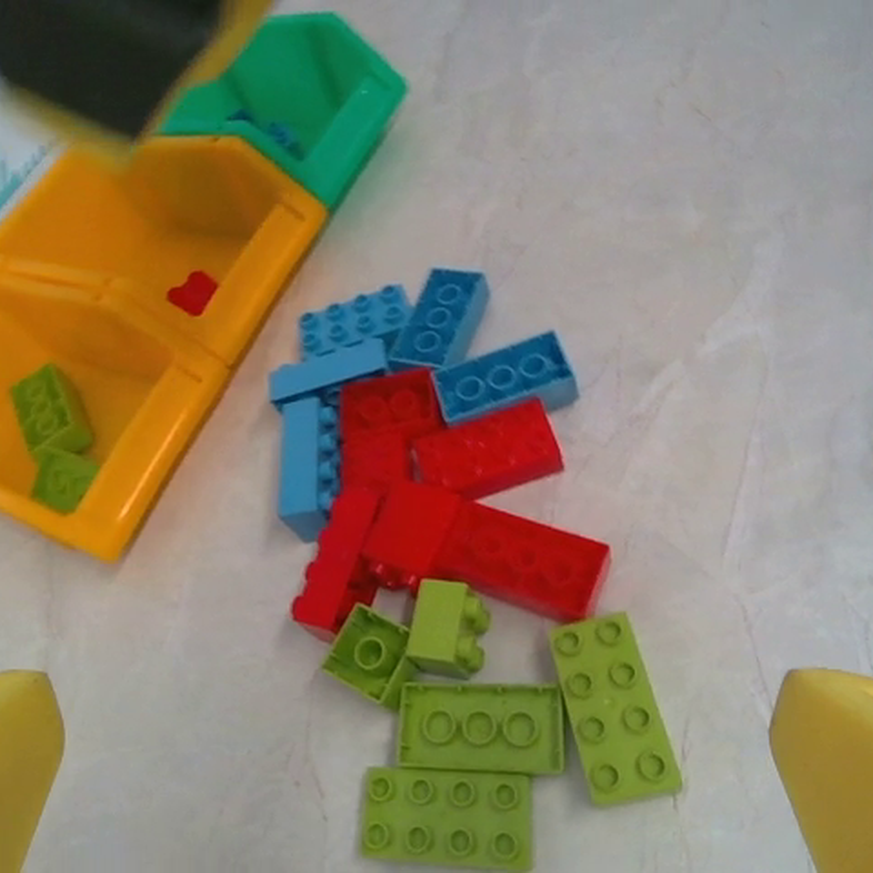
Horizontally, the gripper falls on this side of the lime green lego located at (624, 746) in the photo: left
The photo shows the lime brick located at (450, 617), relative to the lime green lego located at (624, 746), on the left.
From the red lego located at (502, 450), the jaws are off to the left as seen in the photo.
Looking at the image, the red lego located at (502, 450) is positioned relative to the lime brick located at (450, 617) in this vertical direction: up.
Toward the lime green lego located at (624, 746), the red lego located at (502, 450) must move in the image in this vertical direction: down.
